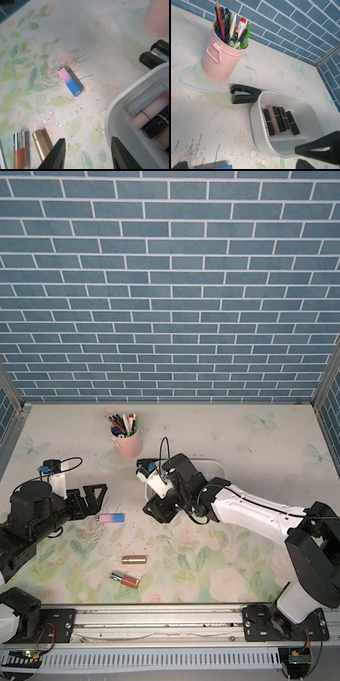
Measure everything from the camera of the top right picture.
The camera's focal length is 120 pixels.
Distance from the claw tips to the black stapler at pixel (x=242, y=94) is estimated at 242mm.
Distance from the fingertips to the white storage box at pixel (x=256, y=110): 200mm.
